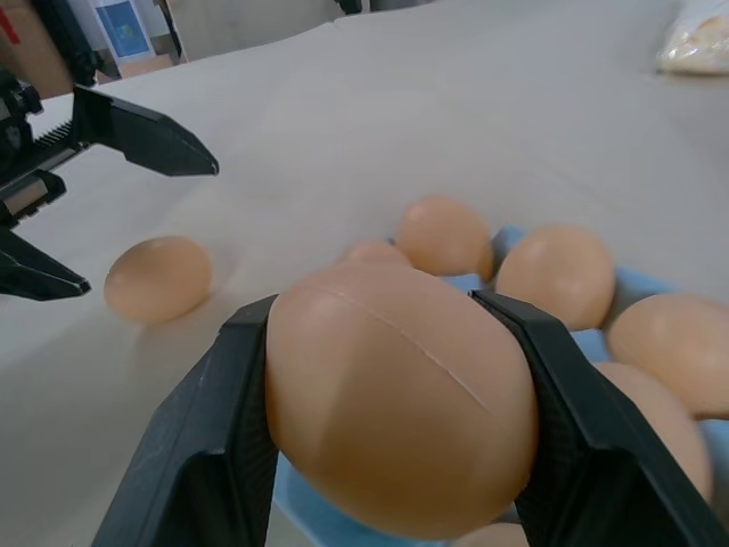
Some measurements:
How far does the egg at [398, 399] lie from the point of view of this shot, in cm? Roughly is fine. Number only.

6

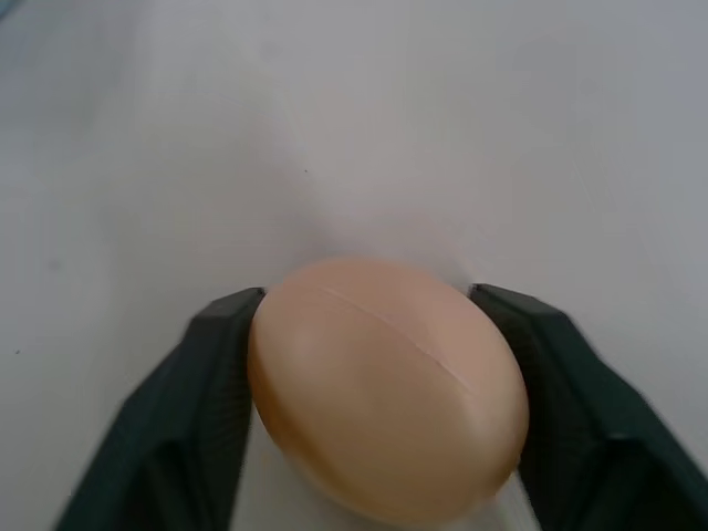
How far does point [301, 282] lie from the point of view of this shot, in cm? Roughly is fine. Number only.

8

